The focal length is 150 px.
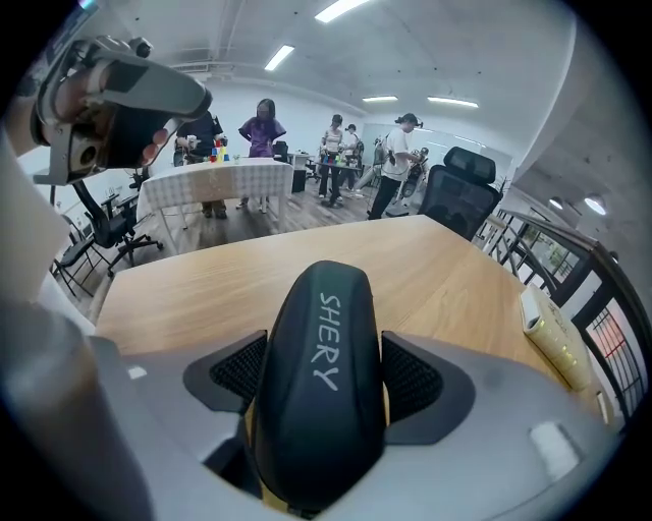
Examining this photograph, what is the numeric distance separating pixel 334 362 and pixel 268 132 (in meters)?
2.427

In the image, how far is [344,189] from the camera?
4199 millimetres

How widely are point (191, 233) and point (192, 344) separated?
2084 millimetres

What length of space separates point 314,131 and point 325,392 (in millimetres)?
6266

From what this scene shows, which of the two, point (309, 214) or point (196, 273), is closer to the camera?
point (196, 273)

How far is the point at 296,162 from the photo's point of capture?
460.4 cm

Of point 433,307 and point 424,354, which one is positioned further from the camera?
point 433,307

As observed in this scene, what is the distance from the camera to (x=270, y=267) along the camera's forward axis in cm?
19.7

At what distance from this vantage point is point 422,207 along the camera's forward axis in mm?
1012

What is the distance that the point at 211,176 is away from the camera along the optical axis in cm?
94.7

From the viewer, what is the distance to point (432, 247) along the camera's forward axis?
0.305 metres

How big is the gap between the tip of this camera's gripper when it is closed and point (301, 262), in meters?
0.118

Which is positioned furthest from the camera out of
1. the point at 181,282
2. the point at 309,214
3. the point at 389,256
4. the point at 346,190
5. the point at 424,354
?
the point at 346,190

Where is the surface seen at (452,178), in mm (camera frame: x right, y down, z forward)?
(874, -531, 798)

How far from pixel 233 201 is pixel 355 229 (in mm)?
2841

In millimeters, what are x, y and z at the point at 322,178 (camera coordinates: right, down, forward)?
(-30, -1634, 3015)

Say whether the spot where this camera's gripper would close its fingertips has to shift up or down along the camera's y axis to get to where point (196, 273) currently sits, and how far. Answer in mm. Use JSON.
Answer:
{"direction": "up", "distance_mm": 32}

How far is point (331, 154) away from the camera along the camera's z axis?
102.02 inches

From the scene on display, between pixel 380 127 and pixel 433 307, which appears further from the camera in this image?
pixel 380 127

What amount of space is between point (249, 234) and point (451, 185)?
1.936m

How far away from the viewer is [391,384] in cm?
8.0

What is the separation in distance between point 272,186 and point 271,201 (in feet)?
4.626

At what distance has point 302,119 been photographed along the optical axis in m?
4.053

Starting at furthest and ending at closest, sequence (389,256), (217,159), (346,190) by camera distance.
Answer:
(346,190)
(217,159)
(389,256)

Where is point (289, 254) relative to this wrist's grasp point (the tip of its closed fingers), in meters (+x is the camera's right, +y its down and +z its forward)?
(-0.043, -0.056, 0.115)

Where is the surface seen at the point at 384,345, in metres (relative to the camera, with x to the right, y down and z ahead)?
(0.041, 0.060, 0.092)

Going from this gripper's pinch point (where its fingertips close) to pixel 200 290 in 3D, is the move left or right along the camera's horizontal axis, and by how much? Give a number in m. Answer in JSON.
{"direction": "left", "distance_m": 0.137}
